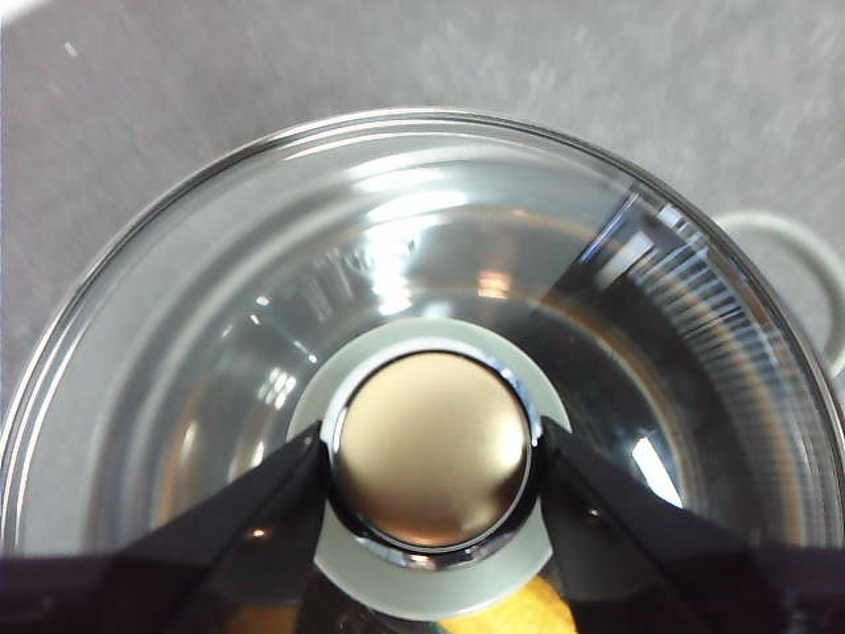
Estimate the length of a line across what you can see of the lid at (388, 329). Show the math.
Actual size: about 19.4 cm
Edge pixels: (48, 334), (793, 325)
Size in the image = sqrt((793 - 48)^2 + (334 - 325)^2) = 745 px
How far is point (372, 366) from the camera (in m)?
0.12
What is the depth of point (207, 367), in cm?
17.9
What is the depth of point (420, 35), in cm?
40.4
